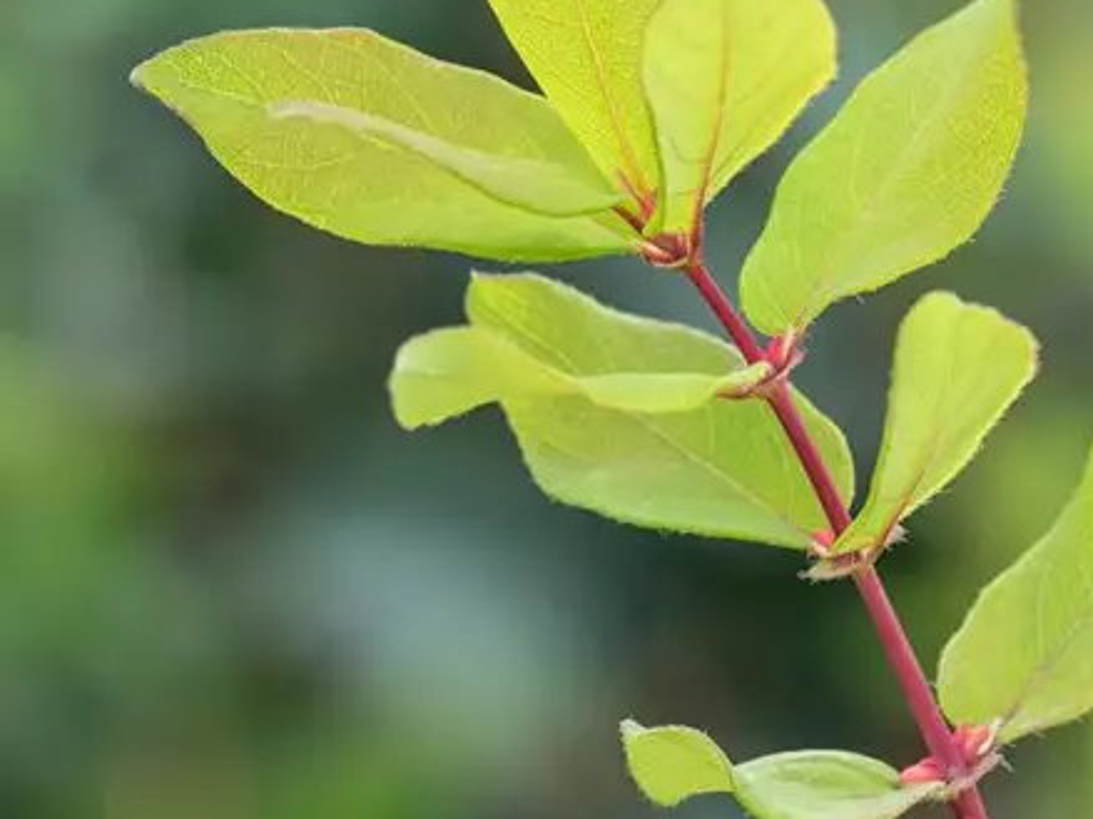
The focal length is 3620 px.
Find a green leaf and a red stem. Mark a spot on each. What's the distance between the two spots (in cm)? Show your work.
Green leaf: at (389, 143), depth ≈ 31.8 cm
Red stem: at (942, 755), depth ≈ 33.5 cm
Gap in the image plane ≈ 7.5 cm
Depth gap = 33.5 - 31.8 = 1.7 cm
Straight-line distance = √(gap in the image plane² + depth gap²) = √(7.5² + 1.7²) = 7.7 cm
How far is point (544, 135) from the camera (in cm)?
34.7
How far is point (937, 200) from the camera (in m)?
0.328
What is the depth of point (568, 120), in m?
0.347
